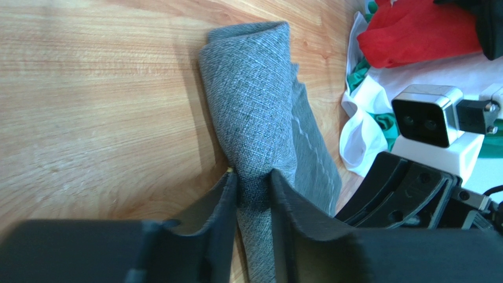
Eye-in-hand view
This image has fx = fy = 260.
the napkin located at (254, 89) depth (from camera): 5 inches
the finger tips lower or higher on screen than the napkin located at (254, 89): lower
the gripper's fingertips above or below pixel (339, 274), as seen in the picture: above
